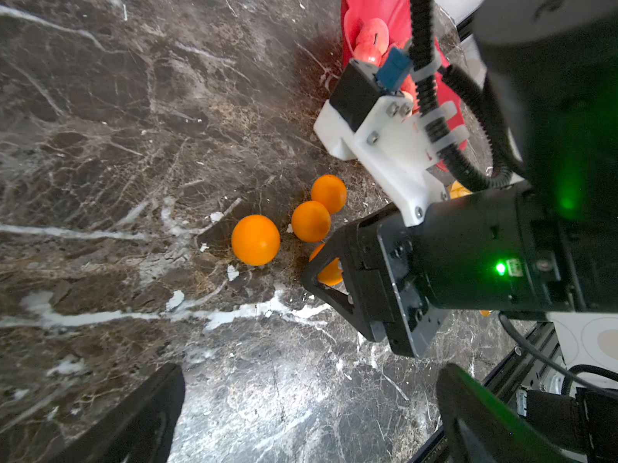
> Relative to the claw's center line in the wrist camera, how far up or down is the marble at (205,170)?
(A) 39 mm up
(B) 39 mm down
A
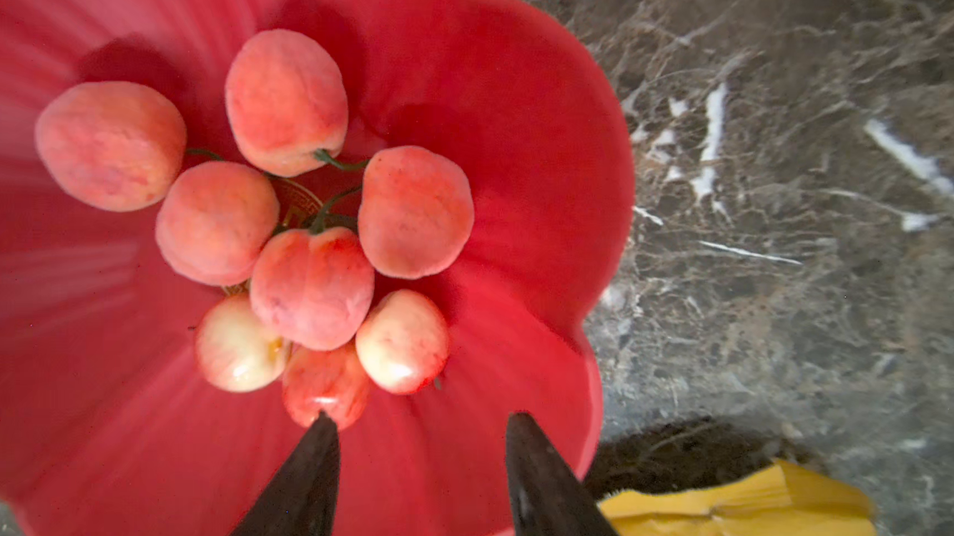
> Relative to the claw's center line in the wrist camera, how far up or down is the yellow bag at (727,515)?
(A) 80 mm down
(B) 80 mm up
A
